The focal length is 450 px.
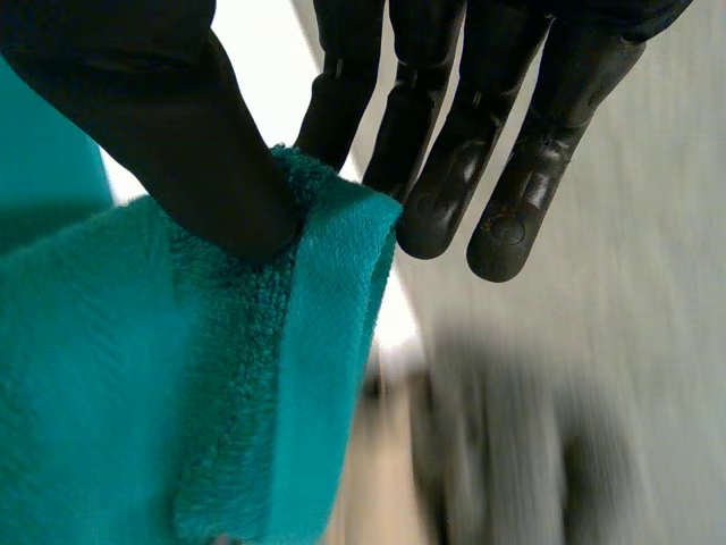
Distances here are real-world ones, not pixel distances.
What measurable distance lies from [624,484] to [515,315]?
265 mm

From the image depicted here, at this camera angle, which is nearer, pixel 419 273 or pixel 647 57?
pixel 647 57

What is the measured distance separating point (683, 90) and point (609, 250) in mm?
183

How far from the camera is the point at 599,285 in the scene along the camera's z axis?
540 mm

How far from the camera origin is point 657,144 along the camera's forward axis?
0.49 m

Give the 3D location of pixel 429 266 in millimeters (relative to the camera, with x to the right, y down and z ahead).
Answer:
(96, -4, 611)

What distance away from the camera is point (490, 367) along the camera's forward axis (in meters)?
0.61

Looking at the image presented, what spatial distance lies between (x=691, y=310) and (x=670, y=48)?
289mm

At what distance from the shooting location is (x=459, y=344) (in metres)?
0.62

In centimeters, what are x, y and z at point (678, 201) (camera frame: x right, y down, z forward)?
(35.6, -7.5, 49.2)

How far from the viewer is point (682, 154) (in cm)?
48.2

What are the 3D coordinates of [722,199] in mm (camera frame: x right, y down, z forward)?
(392, -75, 478)

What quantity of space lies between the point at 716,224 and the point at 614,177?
11.6 centimetres

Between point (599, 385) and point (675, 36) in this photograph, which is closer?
point (675, 36)

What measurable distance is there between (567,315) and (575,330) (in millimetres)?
23

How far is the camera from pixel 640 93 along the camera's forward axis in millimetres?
483

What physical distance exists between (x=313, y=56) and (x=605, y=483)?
27.23 inches

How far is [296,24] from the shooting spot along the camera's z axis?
58.8 cm

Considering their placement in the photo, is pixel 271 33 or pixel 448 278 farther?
pixel 448 278

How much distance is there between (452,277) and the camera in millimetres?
602

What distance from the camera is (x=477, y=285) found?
59.2cm
